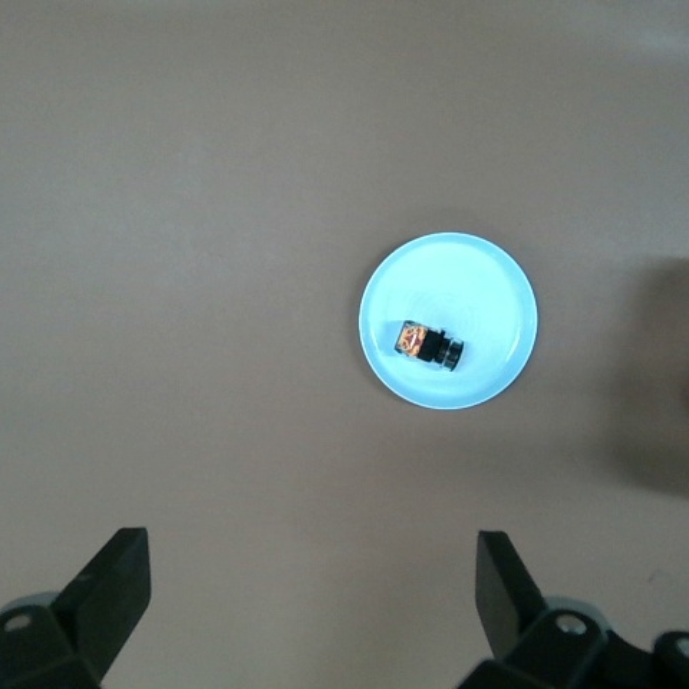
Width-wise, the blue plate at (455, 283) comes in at 18.5 cm.
